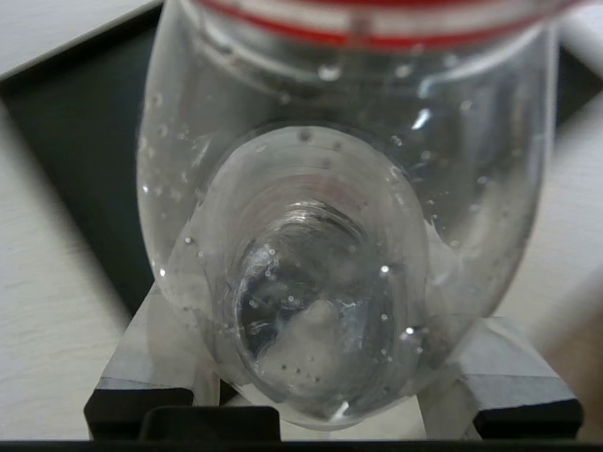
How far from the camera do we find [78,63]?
0.277 m

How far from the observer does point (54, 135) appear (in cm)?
25.6

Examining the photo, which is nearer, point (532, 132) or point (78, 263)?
point (78, 263)

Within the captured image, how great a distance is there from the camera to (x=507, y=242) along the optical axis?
0.864ft

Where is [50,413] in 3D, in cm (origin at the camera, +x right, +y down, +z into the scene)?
(-13.1, 9.8, 20.1)

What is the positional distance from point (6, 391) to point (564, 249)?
336mm

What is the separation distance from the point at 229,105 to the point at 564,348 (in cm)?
24.9

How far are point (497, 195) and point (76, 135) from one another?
275 mm

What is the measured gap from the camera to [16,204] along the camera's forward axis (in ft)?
0.781

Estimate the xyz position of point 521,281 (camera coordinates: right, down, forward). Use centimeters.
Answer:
(13.3, 3.4, 25.9)

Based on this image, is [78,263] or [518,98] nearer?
[78,263]

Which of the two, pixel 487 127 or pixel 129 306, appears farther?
pixel 487 127

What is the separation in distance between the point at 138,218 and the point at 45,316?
76mm

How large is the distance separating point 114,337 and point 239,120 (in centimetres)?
15.1

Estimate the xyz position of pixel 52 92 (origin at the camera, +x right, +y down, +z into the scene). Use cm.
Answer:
(-17.1, -9.2, 26.7)

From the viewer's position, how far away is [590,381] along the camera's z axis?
25.0cm

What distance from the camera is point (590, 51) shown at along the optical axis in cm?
32.7

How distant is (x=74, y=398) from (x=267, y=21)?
264 mm

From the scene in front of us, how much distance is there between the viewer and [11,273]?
0.223 m

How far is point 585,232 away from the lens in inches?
10.79

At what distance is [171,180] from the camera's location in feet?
0.800
